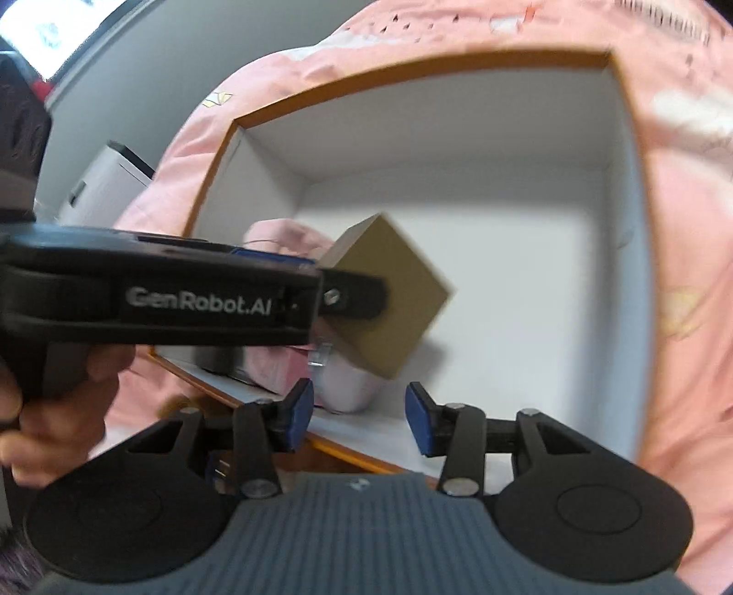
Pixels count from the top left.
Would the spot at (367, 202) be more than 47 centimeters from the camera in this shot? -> No
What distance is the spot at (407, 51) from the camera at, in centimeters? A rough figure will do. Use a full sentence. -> From the viewpoint of this photo, the spot at (407, 51) is 31 centimeters away.
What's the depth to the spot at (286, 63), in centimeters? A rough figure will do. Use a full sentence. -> In camera coordinates, the spot at (286, 63) has a depth of 36 centimeters.
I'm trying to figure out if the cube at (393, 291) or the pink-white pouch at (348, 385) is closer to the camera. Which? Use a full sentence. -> Of the cube at (393, 291) and the pink-white pouch at (348, 385), the shallower in depth is the cube.
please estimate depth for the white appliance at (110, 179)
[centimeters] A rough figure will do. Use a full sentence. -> The camera sees the white appliance at (110, 179) at a depth of 57 centimeters.
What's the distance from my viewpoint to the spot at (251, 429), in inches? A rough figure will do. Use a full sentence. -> The distance between the lens and the spot at (251, 429) is 3 inches.
